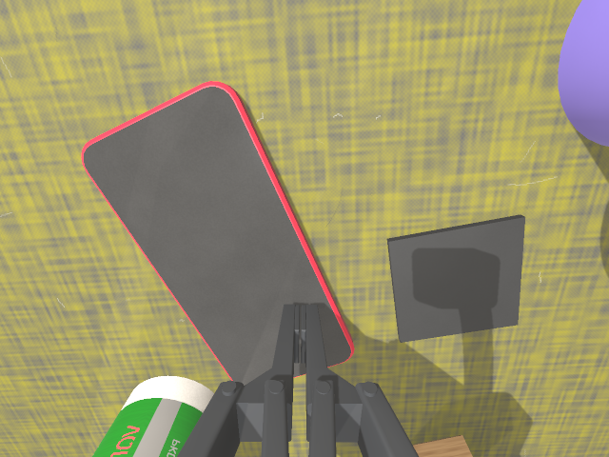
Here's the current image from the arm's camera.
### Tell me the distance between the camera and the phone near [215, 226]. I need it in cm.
13.6

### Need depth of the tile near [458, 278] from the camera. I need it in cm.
15.0

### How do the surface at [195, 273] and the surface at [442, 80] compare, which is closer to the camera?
surface at [442, 80]

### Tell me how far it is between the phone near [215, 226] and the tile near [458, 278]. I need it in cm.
12.1

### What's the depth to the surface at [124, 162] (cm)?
12.6

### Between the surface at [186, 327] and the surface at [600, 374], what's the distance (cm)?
24.5

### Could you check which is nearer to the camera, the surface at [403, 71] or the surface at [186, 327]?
surface at [403, 71]

